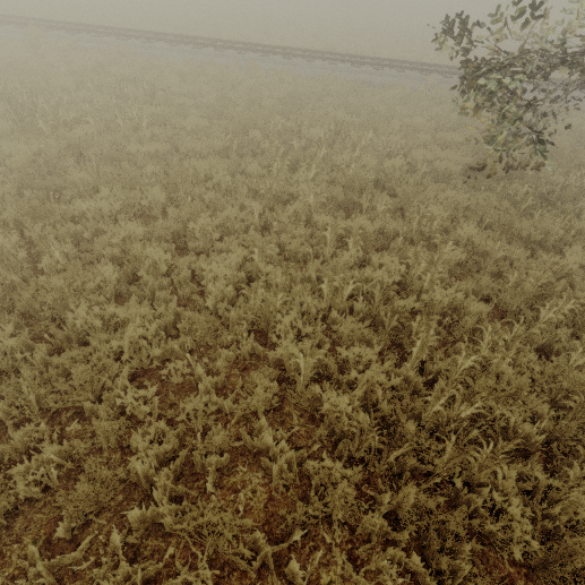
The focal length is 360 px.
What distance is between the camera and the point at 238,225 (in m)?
6.46

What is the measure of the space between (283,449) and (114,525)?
5.46 ft

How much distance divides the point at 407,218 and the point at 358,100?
841 cm

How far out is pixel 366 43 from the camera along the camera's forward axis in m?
24.1

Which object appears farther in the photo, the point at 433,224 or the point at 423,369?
the point at 433,224

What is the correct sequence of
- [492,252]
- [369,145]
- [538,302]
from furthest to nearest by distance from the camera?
[369,145], [492,252], [538,302]

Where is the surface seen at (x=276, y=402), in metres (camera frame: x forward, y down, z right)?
(4.39, 1.32, -0.19)

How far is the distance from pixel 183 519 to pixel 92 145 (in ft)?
28.7

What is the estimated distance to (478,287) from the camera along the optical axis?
238 inches

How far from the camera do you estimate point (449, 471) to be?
378 cm

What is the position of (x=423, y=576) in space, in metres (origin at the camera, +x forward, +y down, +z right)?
(3.17, 2.44, 1.13)

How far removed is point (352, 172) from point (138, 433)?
693cm

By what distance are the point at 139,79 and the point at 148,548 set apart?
14047 mm

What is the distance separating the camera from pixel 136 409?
3868mm

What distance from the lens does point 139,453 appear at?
11.3 ft

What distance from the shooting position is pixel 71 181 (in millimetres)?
7113

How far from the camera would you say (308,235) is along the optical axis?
6743mm

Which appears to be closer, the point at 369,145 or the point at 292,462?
the point at 292,462

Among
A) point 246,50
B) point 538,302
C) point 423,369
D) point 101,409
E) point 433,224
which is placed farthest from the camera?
point 246,50

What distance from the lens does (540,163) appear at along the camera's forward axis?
7637 millimetres

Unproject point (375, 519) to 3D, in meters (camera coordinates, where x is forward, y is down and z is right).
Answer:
(3.25, 2.01, 0.73)

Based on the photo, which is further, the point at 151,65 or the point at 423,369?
the point at 151,65
